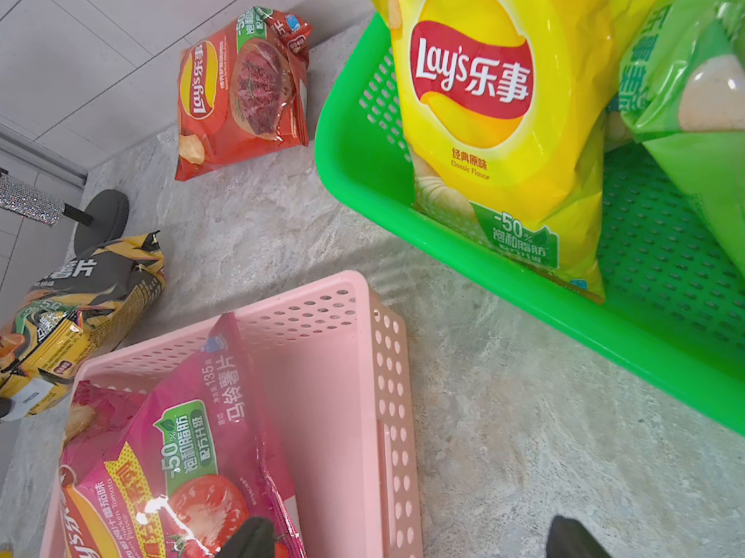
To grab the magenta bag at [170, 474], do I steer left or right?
left
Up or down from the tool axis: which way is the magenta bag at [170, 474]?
down
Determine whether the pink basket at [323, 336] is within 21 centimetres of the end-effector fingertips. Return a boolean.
false
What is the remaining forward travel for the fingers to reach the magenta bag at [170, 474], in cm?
14.3 centimetres
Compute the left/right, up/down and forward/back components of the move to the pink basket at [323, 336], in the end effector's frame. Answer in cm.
7.8 centimetres to the left, 11.1 centimetres down, 25.0 centimetres forward
